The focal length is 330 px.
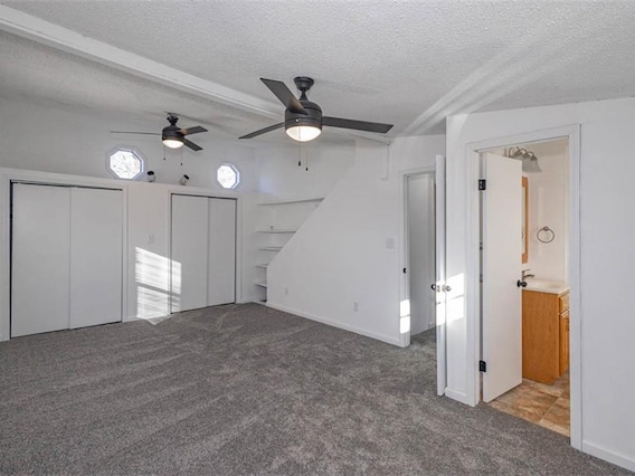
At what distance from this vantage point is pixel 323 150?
18.6 ft

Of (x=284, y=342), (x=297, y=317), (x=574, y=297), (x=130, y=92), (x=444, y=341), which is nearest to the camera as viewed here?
(x=574, y=297)

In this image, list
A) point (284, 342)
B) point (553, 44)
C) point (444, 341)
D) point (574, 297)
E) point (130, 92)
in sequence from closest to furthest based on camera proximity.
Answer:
point (553, 44) → point (574, 297) → point (444, 341) → point (130, 92) → point (284, 342)

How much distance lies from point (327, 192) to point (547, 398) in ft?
12.8

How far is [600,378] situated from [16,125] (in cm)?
669

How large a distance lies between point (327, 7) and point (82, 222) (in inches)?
179

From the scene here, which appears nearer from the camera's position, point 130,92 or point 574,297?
point 574,297

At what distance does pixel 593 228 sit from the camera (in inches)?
85.5

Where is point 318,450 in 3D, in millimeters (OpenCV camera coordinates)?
(0, 1343, 2089)

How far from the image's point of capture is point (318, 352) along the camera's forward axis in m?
3.75

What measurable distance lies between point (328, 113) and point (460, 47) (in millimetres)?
1435

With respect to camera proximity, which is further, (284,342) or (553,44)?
(284,342)

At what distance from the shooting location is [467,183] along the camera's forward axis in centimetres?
273

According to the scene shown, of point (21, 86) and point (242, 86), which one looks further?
point (21, 86)

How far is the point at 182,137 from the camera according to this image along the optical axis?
4.06 meters

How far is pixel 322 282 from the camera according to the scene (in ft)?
16.4

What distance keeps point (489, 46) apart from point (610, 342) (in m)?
1.92

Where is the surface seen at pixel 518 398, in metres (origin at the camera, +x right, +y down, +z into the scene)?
(1.70, 1.36, 2.88)

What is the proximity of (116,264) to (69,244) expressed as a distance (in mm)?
646

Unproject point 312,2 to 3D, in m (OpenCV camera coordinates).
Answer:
(-0.03, -1.07, 1.50)

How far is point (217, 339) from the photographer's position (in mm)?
4160

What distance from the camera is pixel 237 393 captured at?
277 centimetres

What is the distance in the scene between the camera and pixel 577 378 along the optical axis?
2231 millimetres
